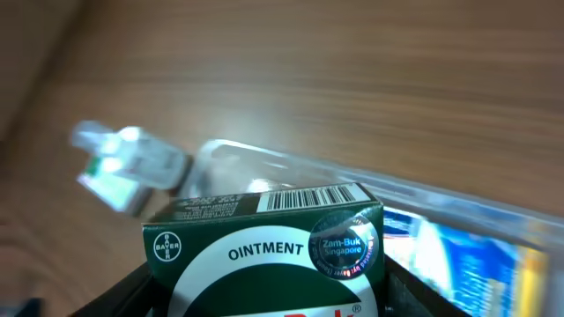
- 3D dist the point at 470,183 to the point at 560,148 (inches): 3.2
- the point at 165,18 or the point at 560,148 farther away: point at 165,18
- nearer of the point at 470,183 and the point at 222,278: point at 222,278
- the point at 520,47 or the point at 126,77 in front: point at 520,47
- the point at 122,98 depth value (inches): 20.5
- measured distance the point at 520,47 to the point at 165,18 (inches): 22.2
